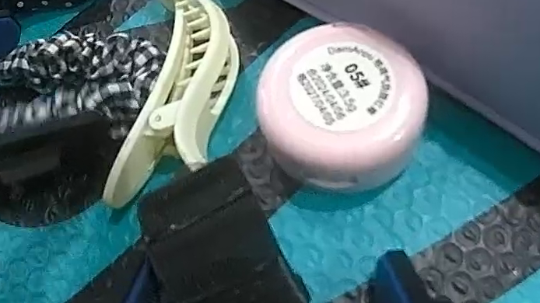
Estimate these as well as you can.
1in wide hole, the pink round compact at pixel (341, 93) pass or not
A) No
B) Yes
A)

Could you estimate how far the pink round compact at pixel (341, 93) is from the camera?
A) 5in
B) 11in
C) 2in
A)

